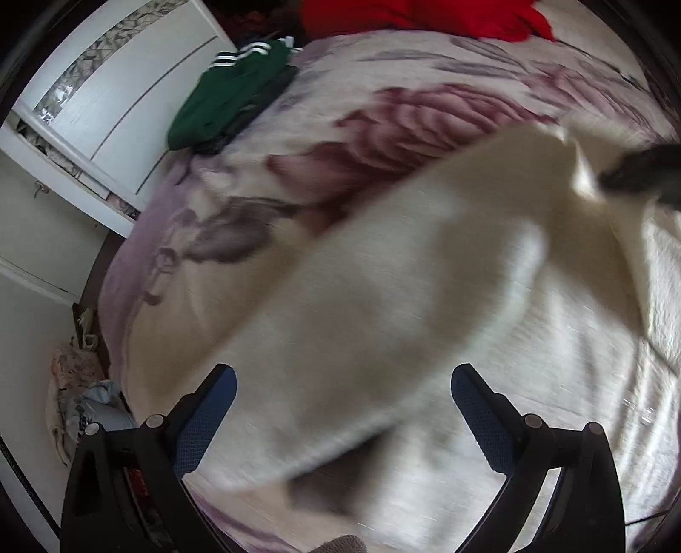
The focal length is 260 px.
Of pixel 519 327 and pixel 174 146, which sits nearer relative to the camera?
pixel 519 327

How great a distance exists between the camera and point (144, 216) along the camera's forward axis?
466 mm

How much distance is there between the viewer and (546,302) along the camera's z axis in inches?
6.23

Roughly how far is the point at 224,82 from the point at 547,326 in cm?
66.4

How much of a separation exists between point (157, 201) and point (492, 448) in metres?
0.68

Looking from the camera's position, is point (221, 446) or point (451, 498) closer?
point (451, 498)

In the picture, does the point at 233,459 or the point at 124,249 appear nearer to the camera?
the point at 233,459

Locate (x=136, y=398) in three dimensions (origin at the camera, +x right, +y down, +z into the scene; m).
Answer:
(-0.305, 0.164, 0.269)

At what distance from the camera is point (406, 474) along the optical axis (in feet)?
0.48

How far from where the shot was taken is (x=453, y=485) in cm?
13.4

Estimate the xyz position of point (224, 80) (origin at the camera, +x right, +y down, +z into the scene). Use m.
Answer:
(-0.253, -0.450, 0.380)

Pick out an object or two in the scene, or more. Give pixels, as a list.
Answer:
- floral bedspread (383,111)

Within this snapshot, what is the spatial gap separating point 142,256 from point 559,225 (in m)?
0.65

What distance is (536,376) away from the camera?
0.503ft

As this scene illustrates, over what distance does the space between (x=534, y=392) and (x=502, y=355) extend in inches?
1.84

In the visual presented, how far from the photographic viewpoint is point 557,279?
0.515ft

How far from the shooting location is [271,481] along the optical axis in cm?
18.9

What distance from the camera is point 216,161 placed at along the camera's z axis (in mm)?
415
